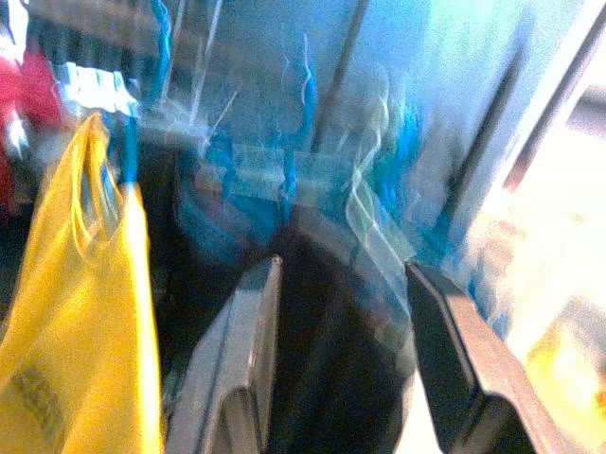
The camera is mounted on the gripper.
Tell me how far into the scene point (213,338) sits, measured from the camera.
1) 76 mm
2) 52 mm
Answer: 1
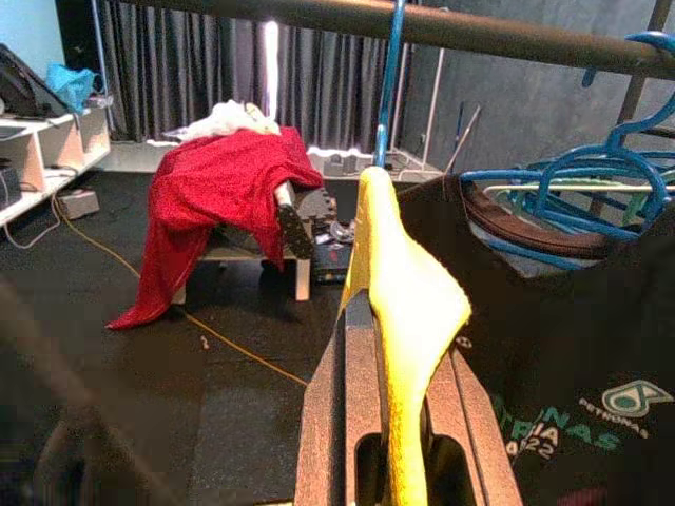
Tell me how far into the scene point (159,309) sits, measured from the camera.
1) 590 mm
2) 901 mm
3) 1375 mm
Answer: 3
